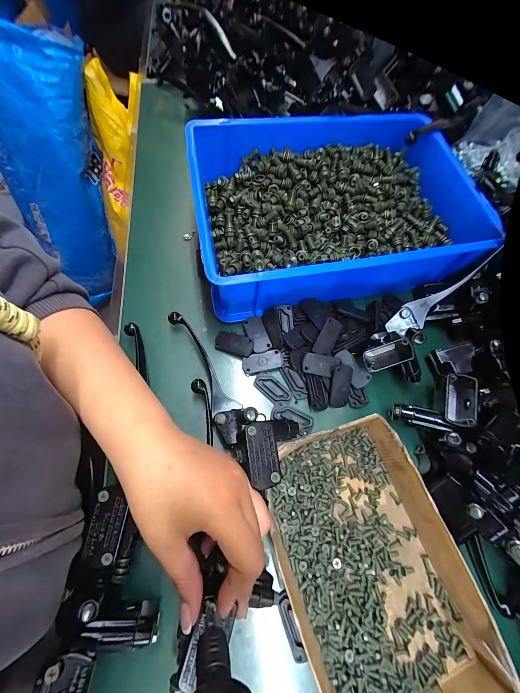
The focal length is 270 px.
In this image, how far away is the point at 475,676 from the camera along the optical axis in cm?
21.9

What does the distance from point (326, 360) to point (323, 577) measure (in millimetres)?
207

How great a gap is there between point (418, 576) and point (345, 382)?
191 mm

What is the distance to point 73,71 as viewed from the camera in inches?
26.76

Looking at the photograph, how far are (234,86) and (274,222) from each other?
305 millimetres

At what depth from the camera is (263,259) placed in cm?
34.0

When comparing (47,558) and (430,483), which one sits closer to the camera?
(47,558)

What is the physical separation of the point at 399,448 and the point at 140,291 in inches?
14.72

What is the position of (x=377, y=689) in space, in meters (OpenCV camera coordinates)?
(0.094, 0.273, 0.212)

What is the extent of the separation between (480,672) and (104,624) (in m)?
0.303

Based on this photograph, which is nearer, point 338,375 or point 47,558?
point 47,558

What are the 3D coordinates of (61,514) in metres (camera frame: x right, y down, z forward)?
(-0.125, 0.106, 0.168)

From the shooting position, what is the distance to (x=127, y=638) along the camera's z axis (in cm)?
19.7

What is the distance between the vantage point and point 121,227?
2.963ft

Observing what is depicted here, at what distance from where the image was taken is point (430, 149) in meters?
0.366

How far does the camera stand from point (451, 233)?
1.184ft

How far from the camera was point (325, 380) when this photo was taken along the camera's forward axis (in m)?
0.320

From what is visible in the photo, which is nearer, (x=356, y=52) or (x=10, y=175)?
(x=356, y=52)

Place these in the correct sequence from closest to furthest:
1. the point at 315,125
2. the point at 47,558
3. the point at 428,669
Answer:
the point at 47,558, the point at 428,669, the point at 315,125

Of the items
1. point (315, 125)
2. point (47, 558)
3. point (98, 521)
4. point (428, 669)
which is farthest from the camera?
point (315, 125)

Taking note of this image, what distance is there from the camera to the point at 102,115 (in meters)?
0.766

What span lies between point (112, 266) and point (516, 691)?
1263 mm

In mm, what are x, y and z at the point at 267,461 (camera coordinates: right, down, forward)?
(6, 97, 224)
